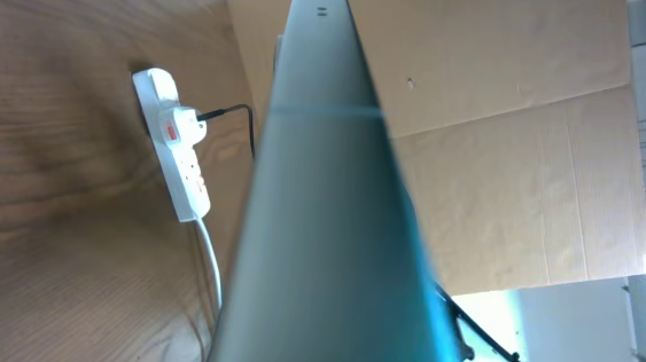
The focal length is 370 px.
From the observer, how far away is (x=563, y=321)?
3401mm

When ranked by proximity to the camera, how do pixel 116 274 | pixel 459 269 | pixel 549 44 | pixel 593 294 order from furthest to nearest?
pixel 593 294 → pixel 459 269 → pixel 549 44 → pixel 116 274

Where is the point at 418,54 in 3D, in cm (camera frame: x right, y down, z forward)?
(20.5, -27.4, 81.7)

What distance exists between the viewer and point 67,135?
1.150 ft

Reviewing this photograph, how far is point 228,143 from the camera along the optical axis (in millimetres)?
715

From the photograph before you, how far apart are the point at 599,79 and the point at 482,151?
10.00 inches

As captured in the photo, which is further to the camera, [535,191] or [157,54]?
[535,191]

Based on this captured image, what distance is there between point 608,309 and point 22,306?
422.2 cm

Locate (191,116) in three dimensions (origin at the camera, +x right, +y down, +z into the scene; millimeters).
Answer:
(-171, -84, 476)

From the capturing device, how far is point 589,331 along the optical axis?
3.376 m

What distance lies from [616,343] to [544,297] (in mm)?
722

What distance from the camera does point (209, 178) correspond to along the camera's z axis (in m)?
0.613

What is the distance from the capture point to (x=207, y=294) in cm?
53.2

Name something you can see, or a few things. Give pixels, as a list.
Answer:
- phone [329,209]

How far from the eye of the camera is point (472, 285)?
87.7 centimetres

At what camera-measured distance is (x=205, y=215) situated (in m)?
0.576

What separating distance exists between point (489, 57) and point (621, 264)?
1.712 feet

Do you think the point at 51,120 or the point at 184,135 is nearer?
the point at 51,120
